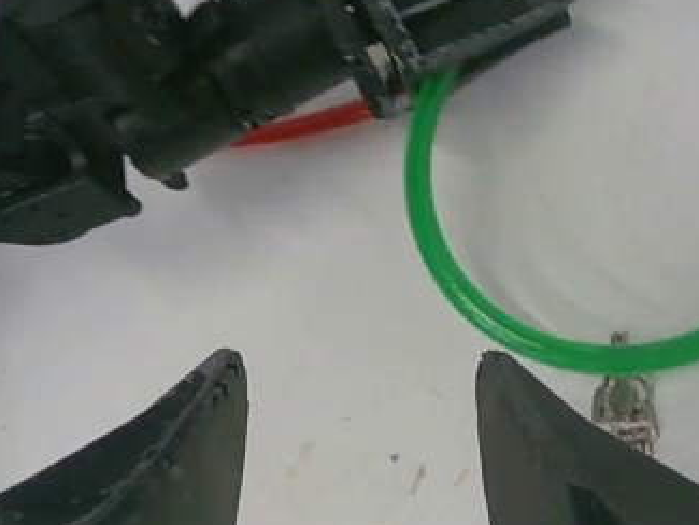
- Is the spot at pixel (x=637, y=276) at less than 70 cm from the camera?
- yes
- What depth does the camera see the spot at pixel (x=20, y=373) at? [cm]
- Approximately 57.7 cm.
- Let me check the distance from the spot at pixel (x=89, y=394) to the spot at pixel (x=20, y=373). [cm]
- It's about 7.7 cm.
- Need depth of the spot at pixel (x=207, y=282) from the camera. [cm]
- Close to 50.6 cm.
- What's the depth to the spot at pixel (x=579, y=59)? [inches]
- It's roughly 16.3 in from the lens.
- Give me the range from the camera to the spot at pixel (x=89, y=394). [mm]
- I'd say 531 mm.
